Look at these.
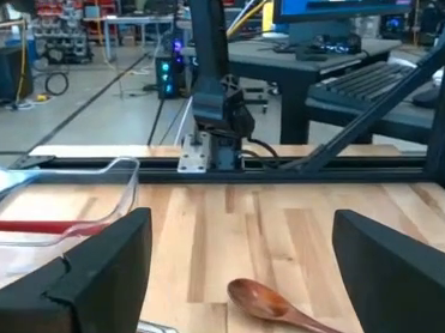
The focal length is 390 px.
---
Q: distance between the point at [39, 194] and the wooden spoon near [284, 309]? 44.2 cm
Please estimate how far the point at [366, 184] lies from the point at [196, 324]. 40.9 cm
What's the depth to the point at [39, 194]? 62.6 cm
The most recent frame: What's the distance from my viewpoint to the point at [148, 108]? 397.4 cm
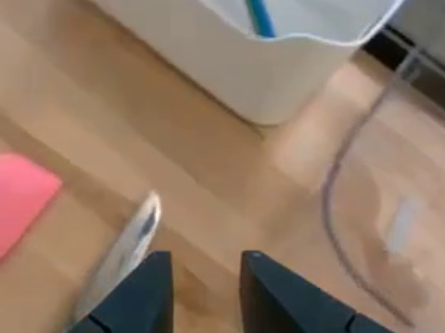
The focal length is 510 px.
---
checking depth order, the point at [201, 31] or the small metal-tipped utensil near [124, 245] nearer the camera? the small metal-tipped utensil near [124, 245]
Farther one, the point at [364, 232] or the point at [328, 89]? the point at [328, 89]
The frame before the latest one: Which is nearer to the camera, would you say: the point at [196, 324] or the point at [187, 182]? the point at [196, 324]
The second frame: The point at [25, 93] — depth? 27.2 cm
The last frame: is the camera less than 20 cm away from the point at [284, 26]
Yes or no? no
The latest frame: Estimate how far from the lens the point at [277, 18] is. 37.3 cm
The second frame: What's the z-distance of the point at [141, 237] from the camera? 25.2 cm
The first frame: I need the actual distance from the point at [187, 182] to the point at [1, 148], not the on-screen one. 295.1 cm
